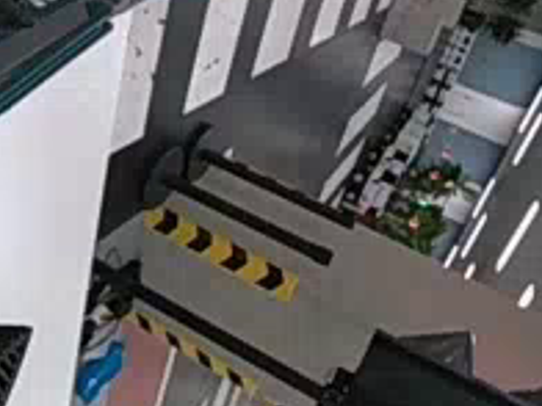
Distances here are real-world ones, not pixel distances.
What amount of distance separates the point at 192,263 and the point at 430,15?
4.83 m

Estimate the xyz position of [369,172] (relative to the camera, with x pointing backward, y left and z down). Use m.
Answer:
(-10.033, -1.614, -0.514)

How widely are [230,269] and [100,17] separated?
2487 millimetres

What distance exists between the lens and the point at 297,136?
510.5 cm

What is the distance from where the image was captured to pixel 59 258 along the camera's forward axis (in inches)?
29.20

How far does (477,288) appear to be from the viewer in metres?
3.18

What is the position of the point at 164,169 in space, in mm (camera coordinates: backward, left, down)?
(-2744, 492, -155)

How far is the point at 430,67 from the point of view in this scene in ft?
46.86

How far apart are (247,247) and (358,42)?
3316mm

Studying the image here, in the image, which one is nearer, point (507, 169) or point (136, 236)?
point (136, 236)

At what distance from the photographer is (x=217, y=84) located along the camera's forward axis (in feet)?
9.73

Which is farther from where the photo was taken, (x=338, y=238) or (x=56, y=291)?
(x=338, y=238)

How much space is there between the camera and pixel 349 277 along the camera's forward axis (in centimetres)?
299.1

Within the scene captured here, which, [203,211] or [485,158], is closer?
[203,211]

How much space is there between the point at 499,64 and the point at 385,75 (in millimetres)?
7675

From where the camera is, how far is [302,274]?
291.3cm

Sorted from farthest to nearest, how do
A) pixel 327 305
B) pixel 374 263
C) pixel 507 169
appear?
1. pixel 507 169
2. pixel 374 263
3. pixel 327 305

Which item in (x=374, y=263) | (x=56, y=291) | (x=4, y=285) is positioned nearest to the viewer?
(x=4, y=285)

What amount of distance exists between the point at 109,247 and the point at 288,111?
2178 millimetres

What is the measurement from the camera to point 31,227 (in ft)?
2.15

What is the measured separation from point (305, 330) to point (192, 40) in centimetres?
139.3

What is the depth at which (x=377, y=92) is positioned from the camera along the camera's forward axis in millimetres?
8216

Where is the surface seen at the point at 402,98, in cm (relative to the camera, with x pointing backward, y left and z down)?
(-1189.2, -257.8, -208.6)
